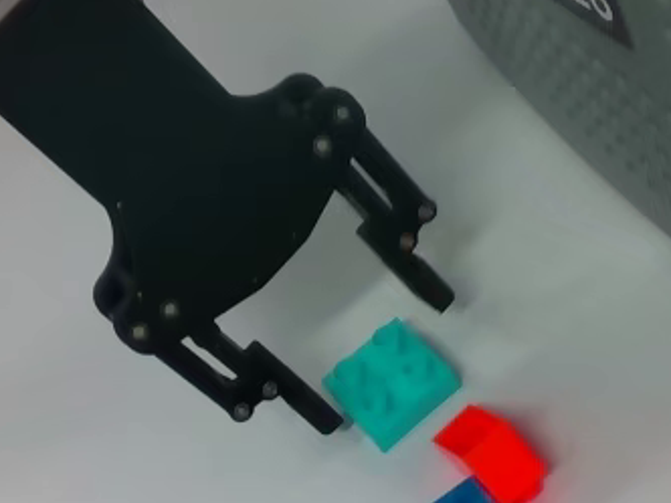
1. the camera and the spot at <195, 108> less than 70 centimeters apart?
yes
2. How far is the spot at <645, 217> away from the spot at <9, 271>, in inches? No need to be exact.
about 10 inches
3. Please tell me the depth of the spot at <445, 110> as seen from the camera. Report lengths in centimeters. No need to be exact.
about 44 centimeters
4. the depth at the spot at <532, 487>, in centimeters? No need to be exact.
about 32 centimeters
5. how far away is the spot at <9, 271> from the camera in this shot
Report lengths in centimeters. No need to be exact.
about 50 centimeters
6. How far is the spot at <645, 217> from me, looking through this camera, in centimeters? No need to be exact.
about 37 centimeters
